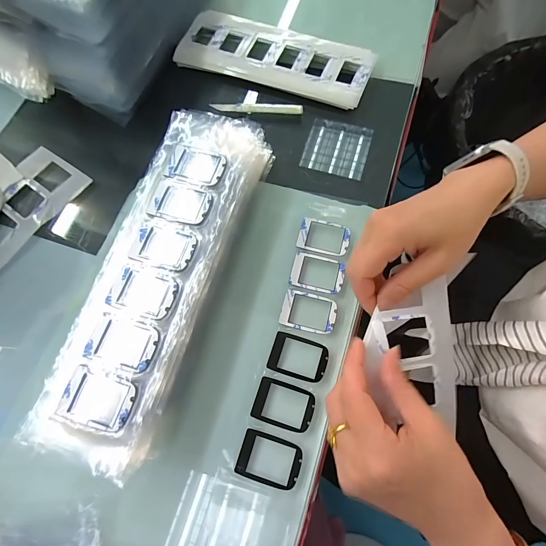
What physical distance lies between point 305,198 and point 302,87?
0.142 m

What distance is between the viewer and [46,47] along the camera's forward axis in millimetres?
350

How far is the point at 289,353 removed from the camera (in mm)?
290

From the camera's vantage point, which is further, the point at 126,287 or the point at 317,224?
the point at 317,224

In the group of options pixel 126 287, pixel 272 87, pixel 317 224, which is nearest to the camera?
pixel 126 287

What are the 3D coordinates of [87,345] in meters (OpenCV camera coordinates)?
(-0.139, 0.055, 0.245)

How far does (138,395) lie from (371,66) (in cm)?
42.1

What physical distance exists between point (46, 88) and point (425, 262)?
44.5 centimetres

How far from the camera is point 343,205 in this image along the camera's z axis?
1.135ft

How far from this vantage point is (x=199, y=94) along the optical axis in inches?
17.23

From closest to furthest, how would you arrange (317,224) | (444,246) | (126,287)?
(444,246)
(126,287)
(317,224)

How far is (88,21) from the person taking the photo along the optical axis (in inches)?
12.55

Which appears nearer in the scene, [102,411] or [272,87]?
[102,411]

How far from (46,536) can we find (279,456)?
192 mm

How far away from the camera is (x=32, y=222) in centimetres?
35.8

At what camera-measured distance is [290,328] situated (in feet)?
0.974

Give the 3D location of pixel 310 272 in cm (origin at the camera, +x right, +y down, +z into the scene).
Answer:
(3.7, 0.0, 31.6)

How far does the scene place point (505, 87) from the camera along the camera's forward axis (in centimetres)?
69.4

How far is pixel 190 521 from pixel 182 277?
0.642 feet

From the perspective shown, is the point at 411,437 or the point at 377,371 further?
the point at 377,371

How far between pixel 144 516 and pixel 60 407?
113 millimetres

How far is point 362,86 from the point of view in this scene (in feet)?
1.251

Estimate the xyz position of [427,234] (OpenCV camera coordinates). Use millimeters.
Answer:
(108, -27, 221)
